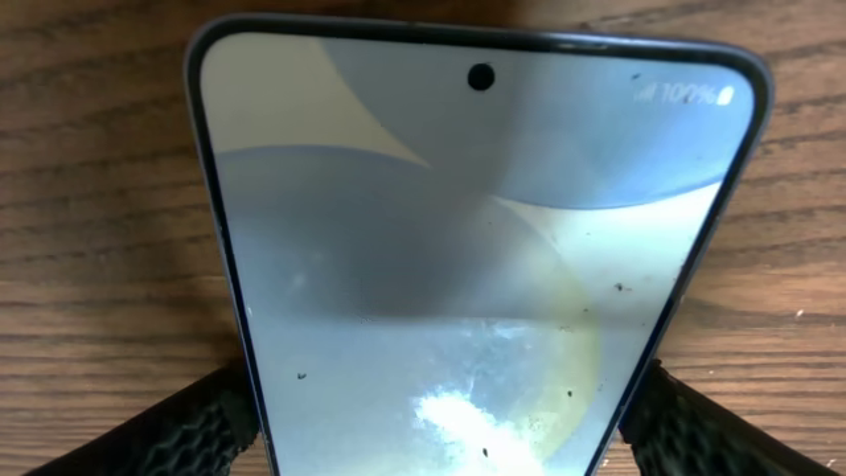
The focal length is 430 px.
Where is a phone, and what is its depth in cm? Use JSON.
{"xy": [471, 177], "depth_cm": 6.4}
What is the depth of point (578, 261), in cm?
7.0
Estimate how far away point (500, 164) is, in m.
0.06
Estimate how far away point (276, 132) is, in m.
0.06
